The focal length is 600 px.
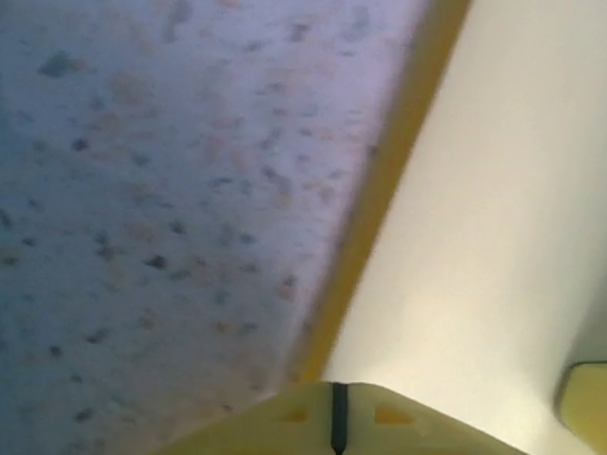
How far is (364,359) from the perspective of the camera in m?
0.103

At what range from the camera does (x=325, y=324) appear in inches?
3.95

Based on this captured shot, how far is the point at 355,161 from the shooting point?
0.301 ft

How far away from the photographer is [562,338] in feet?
0.460

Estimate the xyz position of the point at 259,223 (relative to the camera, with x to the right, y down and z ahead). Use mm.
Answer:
(-6, -1, 85)

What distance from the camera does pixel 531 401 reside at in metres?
0.141

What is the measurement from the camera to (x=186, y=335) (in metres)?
0.084

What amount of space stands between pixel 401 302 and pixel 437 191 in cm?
2.0

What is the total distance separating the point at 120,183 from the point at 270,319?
0.034m

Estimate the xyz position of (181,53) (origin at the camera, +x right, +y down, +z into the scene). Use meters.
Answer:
(-0.014, -0.020, 0.068)

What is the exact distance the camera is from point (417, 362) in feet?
0.367

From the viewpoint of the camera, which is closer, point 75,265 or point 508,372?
point 75,265

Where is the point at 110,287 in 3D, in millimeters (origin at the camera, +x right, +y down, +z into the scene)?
(-23, 7, 74)

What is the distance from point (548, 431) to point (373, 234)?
88 mm

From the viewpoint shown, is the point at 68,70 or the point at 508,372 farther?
the point at 508,372

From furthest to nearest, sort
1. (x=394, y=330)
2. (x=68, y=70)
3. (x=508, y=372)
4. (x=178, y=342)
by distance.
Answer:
(x=508, y=372) → (x=394, y=330) → (x=178, y=342) → (x=68, y=70)

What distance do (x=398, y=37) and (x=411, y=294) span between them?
1.72 inches

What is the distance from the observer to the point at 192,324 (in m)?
0.084

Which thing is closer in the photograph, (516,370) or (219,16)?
(219,16)

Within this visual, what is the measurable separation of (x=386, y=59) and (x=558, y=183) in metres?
0.057

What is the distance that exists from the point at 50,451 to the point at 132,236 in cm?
2.9

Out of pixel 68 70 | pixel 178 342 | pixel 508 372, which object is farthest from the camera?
pixel 508 372

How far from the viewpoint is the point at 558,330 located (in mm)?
138
